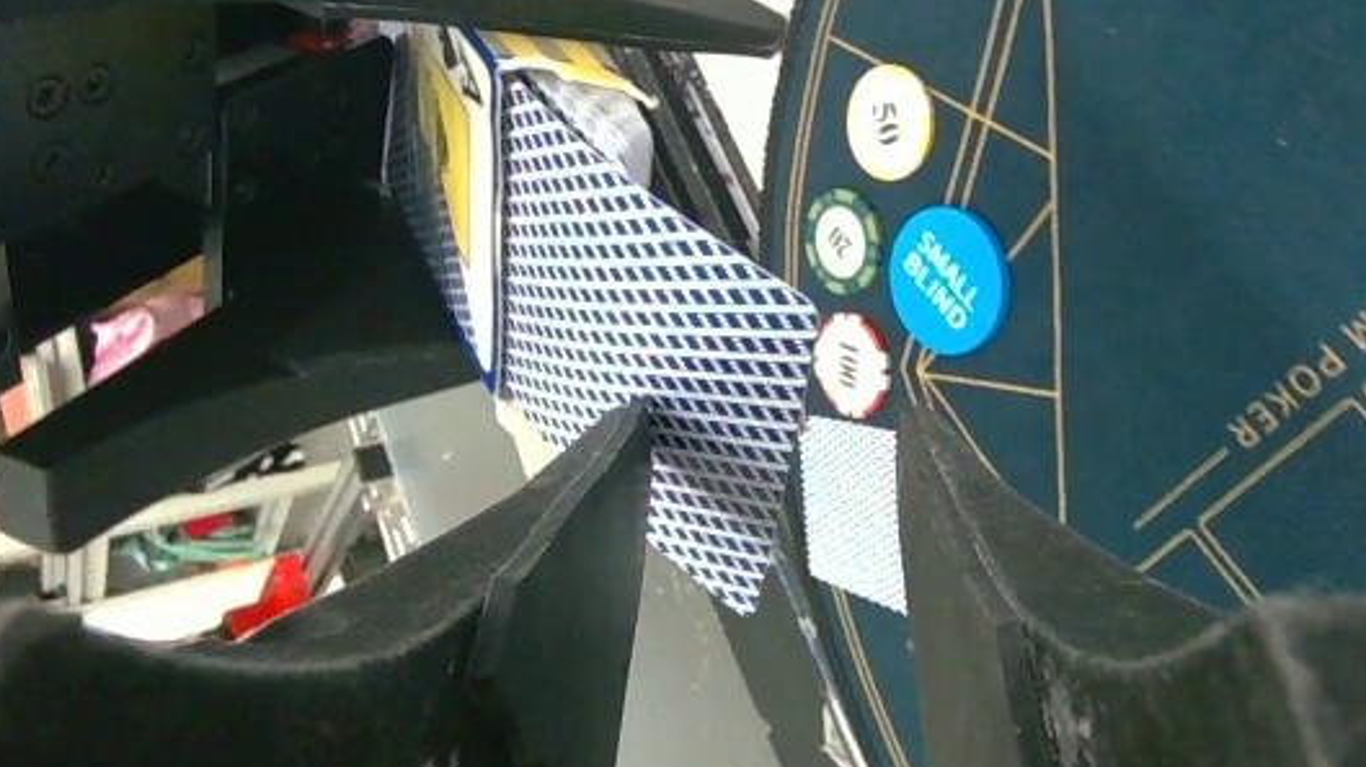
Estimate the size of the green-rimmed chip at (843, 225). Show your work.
Actual size ≈ 3.9 cm
Edge pixels: (843, 189), (843, 293)
Size in the image = 293 − 189 = 104 px
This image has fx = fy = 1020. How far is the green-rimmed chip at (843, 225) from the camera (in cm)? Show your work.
Depth = focal length × actual size / size in the image = 1020 × 3.9 / 104 = 38.2 cm
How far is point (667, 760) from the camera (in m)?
0.546
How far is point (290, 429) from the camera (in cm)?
18.1
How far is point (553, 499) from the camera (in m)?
0.105
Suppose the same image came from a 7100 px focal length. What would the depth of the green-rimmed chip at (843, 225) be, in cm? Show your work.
Depth = focal length × actual size / size in the image = 7100 × 3.9 / 104 = 266.2 cm
